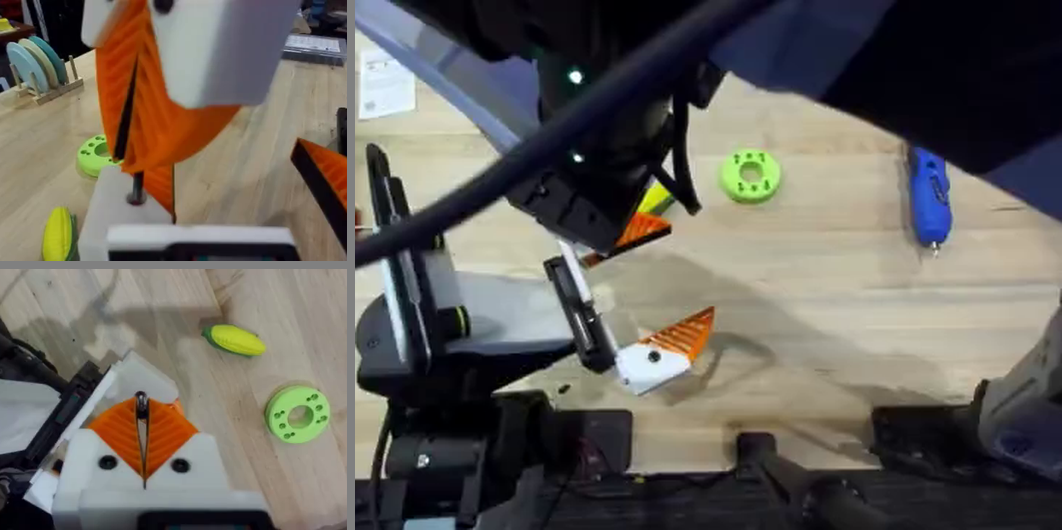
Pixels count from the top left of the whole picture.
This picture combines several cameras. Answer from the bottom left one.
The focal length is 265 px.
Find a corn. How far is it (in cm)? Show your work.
Pixel: (234, 339)
Edge pixels: (203, 329), (265, 350)
Size in pixels = sqrt((265 - 203)^2 + (350 - 329)^2) = 65 px
Actual size ≈ 9.2 cm
Distance from the camera = focal length * actual size / size in pixels = 265 * 9.2 / 65 = 37.5 cm
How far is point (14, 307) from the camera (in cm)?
37.8
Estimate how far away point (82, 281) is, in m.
0.37
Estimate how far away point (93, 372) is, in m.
0.23
